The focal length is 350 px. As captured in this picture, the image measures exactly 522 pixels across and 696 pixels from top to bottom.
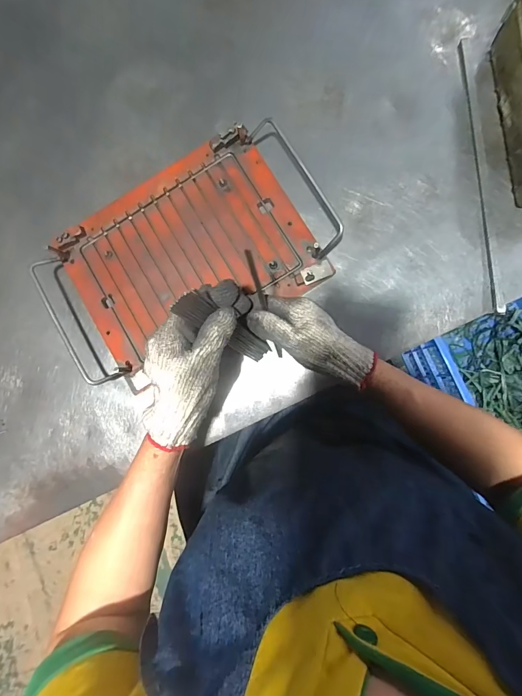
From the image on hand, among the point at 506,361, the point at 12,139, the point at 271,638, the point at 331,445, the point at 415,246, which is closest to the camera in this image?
the point at 271,638

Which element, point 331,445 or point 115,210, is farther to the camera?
point 115,210

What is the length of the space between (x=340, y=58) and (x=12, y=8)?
20.76 inches

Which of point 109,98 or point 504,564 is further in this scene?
point 109,98

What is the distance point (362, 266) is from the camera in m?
0.456

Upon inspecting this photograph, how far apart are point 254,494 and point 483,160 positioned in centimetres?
49.1

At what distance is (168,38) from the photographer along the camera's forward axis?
512 millimetres

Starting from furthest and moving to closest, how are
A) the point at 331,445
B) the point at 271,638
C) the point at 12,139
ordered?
the point at 12,139
the point at 331,445
the point at 271,638

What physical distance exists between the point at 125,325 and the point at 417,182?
42.7 cm

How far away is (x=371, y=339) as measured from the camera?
44.9 cm

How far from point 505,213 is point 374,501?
405mm

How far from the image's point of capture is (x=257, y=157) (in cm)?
46.7

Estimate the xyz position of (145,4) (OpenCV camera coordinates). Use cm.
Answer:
(-17.4, -51.7, 52.8)

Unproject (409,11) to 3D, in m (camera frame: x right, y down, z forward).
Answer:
(0.206, -0.466, 0.486)

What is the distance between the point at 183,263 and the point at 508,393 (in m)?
1.032

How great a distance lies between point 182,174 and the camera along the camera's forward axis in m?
0.478

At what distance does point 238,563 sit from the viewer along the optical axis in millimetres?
251

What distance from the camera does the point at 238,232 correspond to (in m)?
0.460

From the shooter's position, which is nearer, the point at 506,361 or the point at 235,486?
the point at 235,486

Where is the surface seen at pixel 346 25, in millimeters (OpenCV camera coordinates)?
(120, -451, 491)

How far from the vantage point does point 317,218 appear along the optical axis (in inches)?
18.56

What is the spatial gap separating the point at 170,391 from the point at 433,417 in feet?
0.825

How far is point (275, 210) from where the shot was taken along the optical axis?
45.8 cm
